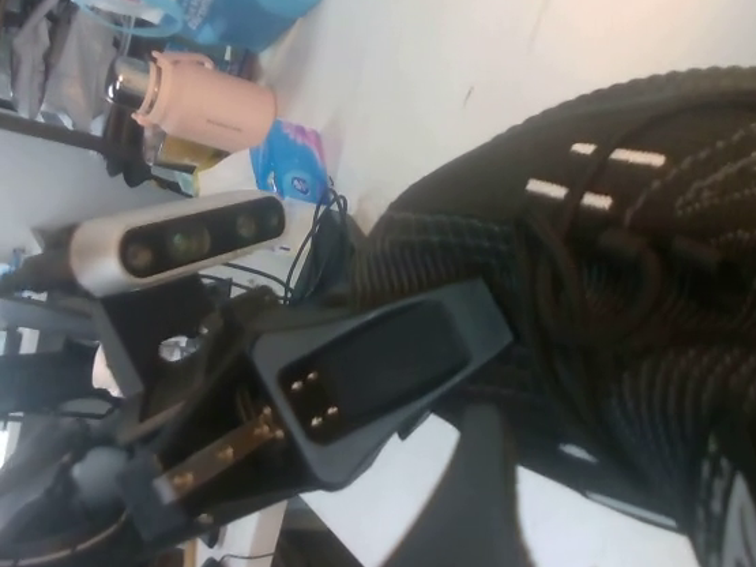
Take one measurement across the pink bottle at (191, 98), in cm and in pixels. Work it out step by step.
Physical span: about 11.9 cm
Edges: (179, 136), (205, 56)
Span in the image = sqrt((205 - 179)^2 + (136 - 56)^2) = 84 px
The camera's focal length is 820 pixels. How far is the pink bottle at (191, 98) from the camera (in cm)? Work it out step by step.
Distance = focal length * physical span / span in the image = 820 * 11.9 / 84 = 116.2 cm
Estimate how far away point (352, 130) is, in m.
0.907
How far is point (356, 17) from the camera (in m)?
0.940
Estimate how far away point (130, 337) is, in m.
0.297
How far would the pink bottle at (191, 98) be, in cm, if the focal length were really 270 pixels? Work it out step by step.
Distance = focal length * physical span / span in the image = 270 * 11.9 / 84 = 38.2 cm
